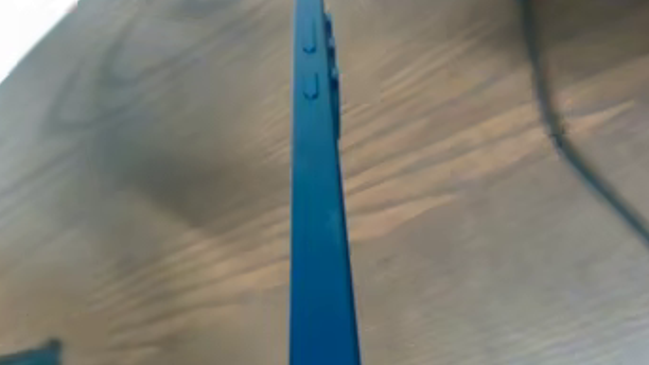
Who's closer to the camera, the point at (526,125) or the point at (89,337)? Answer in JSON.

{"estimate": "point at (526,125)"}

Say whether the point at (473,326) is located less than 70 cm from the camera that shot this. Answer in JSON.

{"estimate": true}

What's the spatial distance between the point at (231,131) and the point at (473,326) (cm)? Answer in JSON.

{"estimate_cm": 23.1}

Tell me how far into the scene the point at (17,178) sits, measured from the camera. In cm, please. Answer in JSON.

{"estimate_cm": 61.7}

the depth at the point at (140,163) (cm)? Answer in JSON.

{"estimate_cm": 51.8}

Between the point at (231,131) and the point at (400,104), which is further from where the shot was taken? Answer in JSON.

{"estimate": "point at (231,131)"}

